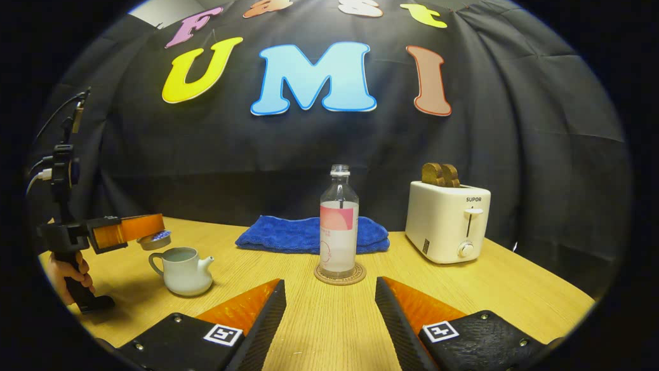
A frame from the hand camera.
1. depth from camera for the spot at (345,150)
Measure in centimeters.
The camera is 52 cm from the spot at (345,150).
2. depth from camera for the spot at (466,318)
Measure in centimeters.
The camera is 6 cm from the spot at (466,318).
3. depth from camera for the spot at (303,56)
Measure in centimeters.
The camera is 50 cm from the spot at (303,56).
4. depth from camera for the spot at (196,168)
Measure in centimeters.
The camera is 53 cm from the spot at (196,168).
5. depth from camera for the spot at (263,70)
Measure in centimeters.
The camera is 50 cm from the spot at (263,70).
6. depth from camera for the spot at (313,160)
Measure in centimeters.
The camera is 53 cm from the spot at (313,160).
